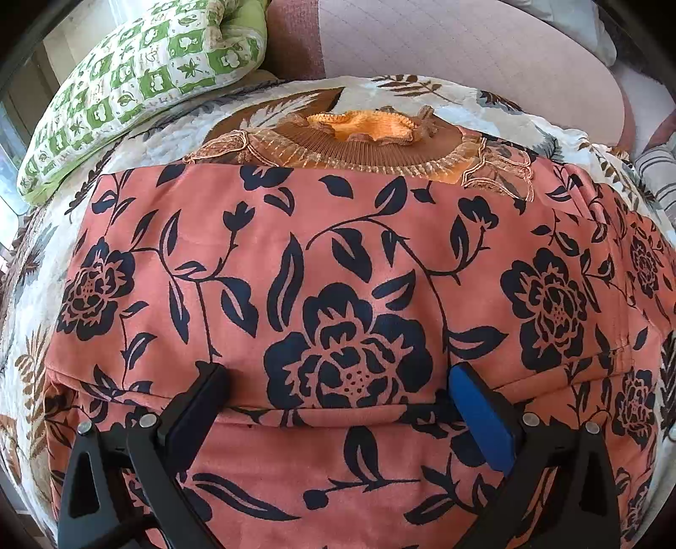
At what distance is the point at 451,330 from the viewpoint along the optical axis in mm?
115

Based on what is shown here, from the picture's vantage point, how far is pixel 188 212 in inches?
5.42

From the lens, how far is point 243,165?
0.151 m

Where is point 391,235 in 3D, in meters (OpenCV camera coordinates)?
(0.029, -0.030, 0.135)

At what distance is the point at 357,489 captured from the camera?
3.42 inches

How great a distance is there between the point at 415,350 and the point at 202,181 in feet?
0.529

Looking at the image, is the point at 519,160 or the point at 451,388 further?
the point at 519,160

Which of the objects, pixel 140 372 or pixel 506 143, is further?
pixel 506 143

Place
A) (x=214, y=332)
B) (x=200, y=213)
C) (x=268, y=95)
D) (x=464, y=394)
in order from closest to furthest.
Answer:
(x=464, y=394), (x=214, y=332), (x=200, y=213), (x=268, y=95)

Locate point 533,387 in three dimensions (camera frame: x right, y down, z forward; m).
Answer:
(0.100, 0.049, 0.097)

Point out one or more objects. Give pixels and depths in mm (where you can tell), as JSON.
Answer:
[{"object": "pink quilted cover", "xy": [464, 42]}, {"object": "leaf-print bedspread", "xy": [485, 101], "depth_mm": 239}]

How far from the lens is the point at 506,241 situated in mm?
133

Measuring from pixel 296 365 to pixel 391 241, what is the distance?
0.258ft

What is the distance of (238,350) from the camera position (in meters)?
0.113

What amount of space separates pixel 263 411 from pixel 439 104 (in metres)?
0.327

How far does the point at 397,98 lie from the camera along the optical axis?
9.01 inches

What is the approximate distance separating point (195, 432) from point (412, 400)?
3.51 inches

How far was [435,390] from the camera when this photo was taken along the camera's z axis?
10.5cm
